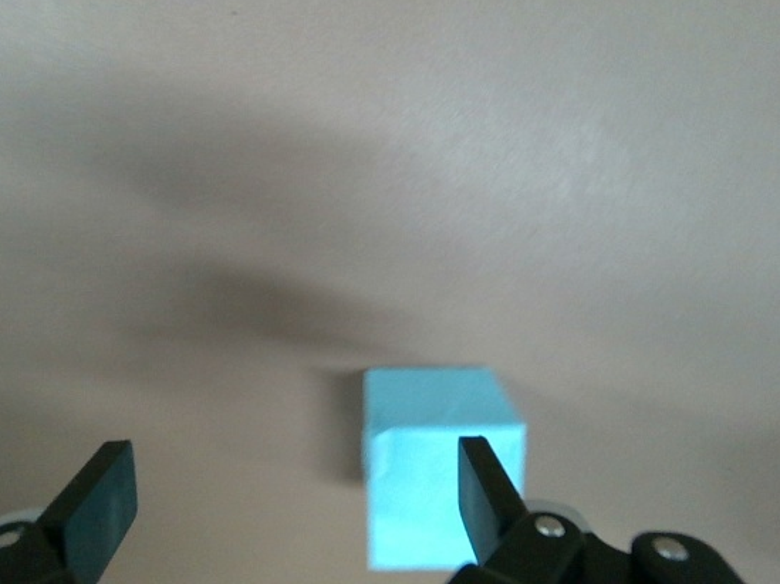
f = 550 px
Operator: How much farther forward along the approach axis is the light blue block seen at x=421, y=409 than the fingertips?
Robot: About 5.8 cm.
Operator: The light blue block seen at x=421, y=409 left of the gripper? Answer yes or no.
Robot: No.
